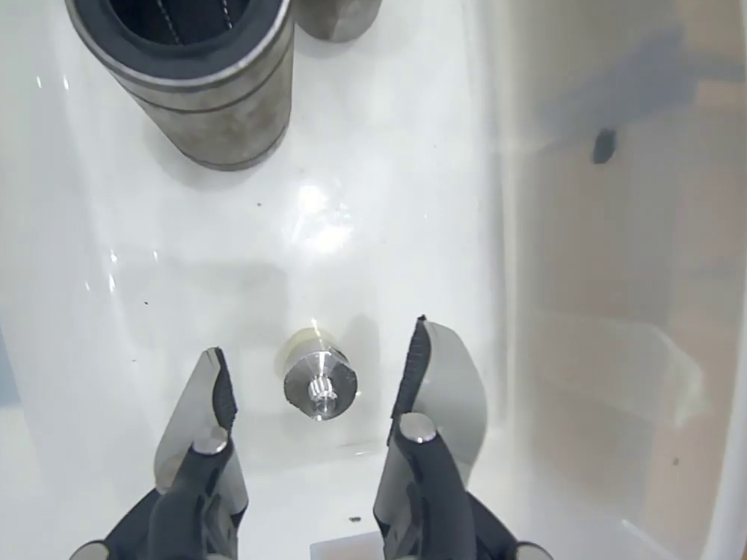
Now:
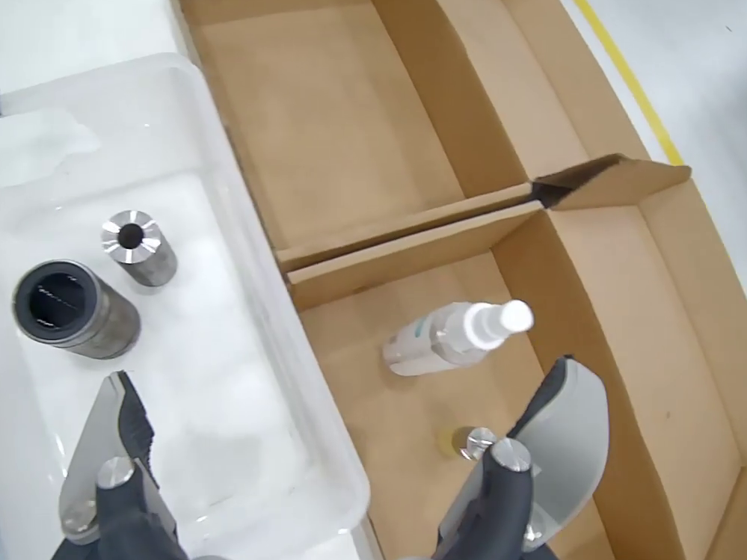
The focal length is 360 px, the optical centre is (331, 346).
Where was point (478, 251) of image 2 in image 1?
out of view
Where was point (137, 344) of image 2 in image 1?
[278, 153]
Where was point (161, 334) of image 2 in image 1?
[320, 145]
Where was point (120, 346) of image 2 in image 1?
[260, 146]
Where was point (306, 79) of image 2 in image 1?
out of view
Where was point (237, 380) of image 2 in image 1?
[431, 268]
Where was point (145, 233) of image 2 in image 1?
out of view
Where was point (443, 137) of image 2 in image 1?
out of view
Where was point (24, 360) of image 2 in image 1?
[68, 133]
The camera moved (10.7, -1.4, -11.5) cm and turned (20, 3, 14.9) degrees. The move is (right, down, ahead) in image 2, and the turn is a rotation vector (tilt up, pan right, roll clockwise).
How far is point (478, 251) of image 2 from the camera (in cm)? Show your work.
In image 1: out of view, so can't triangulate
Depth by eye: about 31.7 cm
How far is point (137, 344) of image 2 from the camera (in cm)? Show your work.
In image 1: (278, 153)
Lens distortion: small
Corrected for the turn = (278, 153) rotated by (-20, -3, -14.9) degrees = (237, 311)
Shift in x = 237 - 137 = 100 px
Pixels from centre = 237 - 331 = -94 px
Depth = (focal length * move right - pixels from centre * move ahead) / shift = (360 * 10.7 - (-94) * (-11.5)) / 100 = (3852 - 1081) / 100 = 2771 / 100 = 27.7 cm
